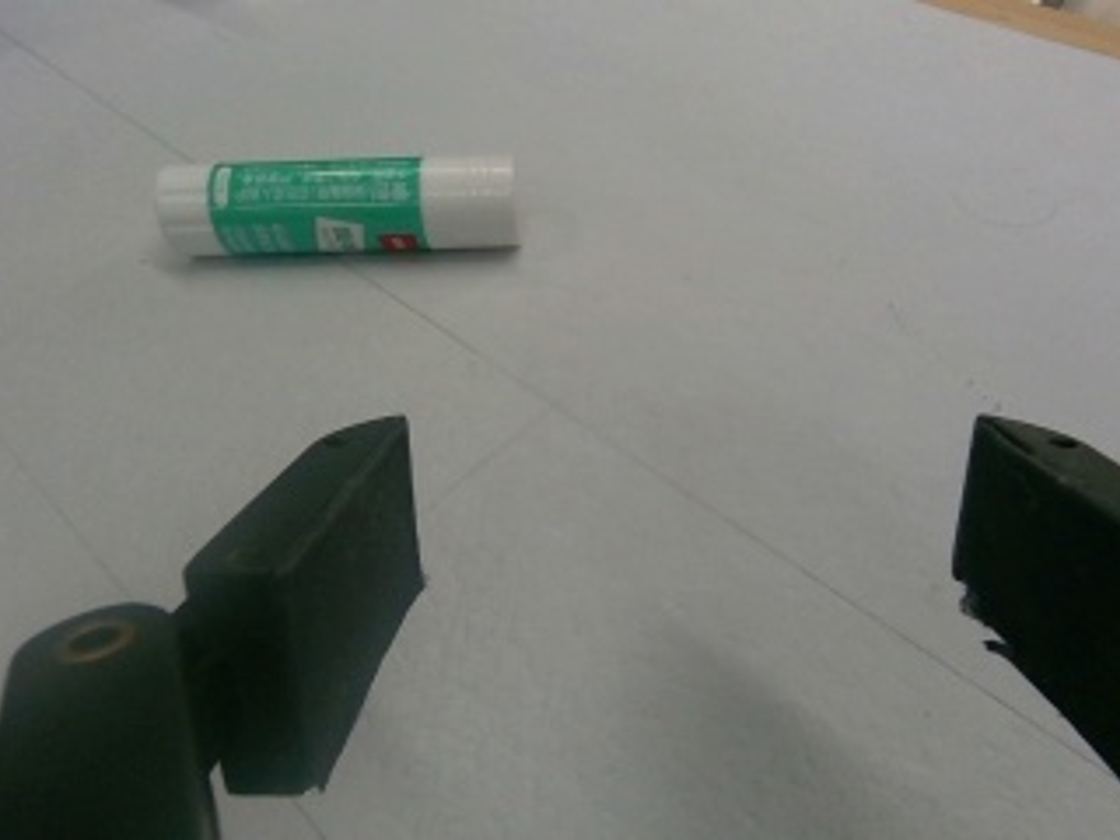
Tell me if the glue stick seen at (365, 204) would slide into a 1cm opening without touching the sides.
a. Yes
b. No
b
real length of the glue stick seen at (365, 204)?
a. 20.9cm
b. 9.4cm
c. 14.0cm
b
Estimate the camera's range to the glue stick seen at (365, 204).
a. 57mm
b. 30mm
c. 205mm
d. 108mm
c
